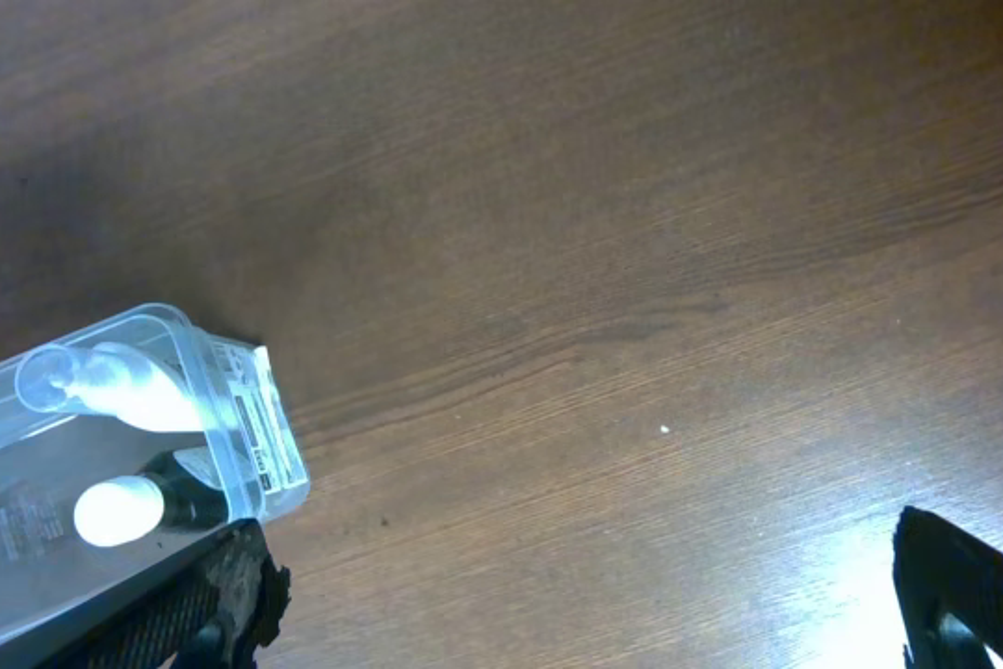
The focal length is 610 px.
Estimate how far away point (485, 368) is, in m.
0.394
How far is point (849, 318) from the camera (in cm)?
38.7
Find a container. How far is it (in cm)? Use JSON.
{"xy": [39, 454], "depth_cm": 40.2}
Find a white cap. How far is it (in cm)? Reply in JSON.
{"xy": [119, 504], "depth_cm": 28.5}
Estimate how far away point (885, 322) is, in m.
0.385
